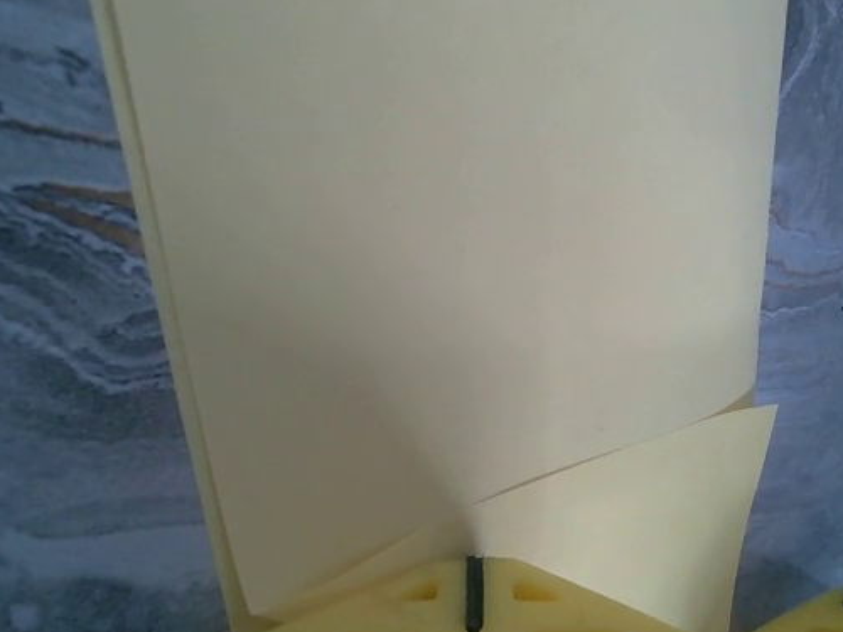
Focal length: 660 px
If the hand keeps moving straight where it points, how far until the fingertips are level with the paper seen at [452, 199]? approximately 0.9 centimetres
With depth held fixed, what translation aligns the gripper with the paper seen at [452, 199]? 0.3 centimetres to the left and 5.4 centimetres up
